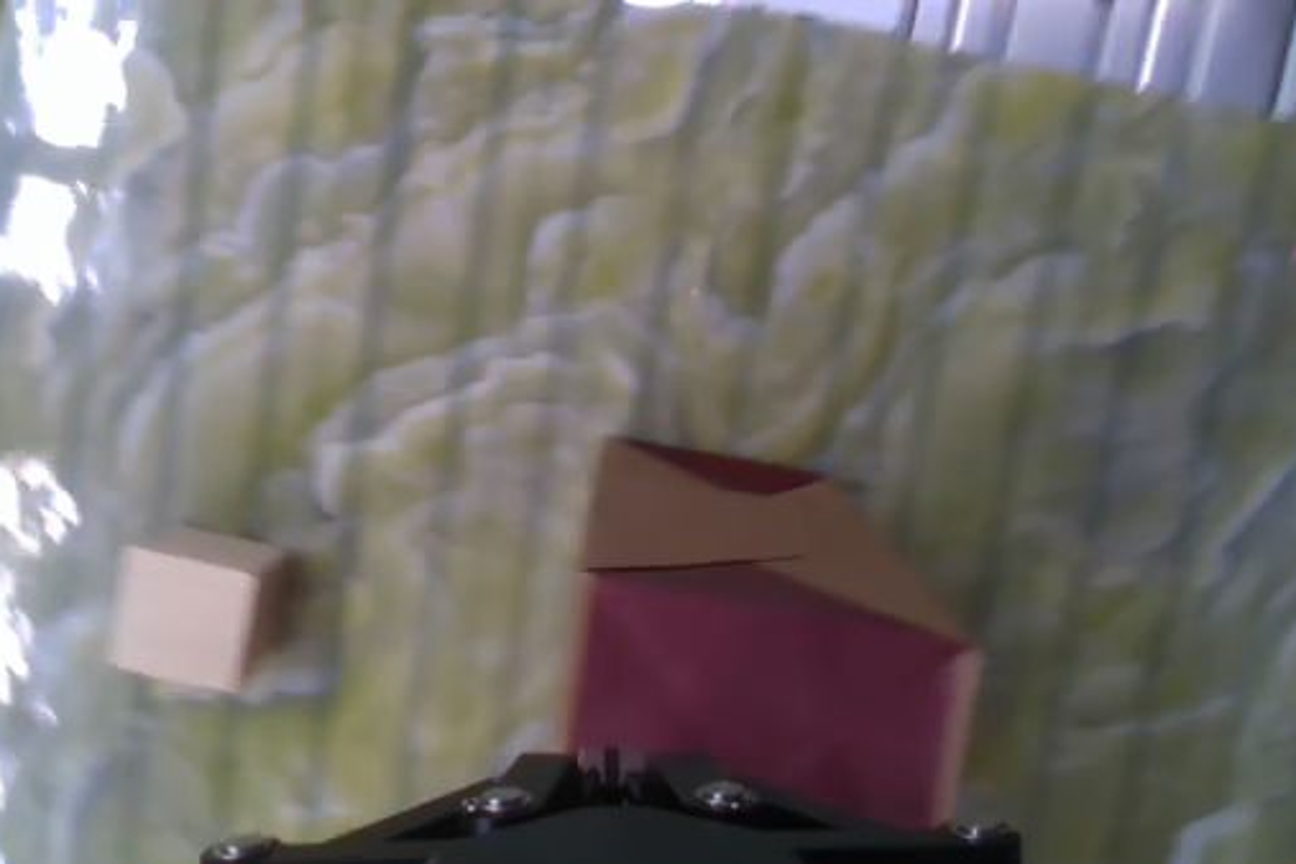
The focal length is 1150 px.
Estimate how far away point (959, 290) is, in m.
0.491
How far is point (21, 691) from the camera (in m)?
0.514
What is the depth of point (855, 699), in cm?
28.7
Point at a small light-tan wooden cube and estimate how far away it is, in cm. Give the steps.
Pixel: (205, 578)
Endpoints: (189, 683), (211, 536)
Apparent span = √((211 − 189)² + (683 − 536)²) = 149 px
Real span ≈ 6.0 cm
Distance from the camera = focal length × real span ÷ apparent span = 1150 × 6.0 ÷ 149 = 46.3 cm
